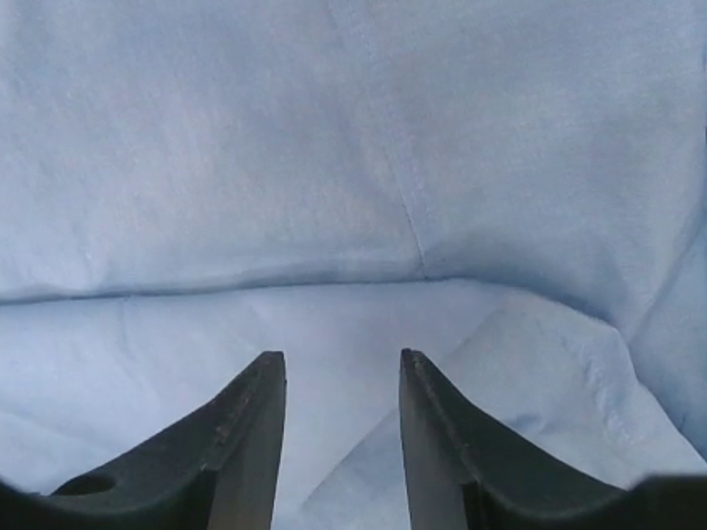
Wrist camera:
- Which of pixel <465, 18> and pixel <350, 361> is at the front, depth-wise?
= pixel <465, 18>
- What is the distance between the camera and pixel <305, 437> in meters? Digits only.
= 0.269
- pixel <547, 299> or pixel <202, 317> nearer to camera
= pixel <547, 299>
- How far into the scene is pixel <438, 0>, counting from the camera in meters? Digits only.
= 0.193
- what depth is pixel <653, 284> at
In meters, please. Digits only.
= 0.209
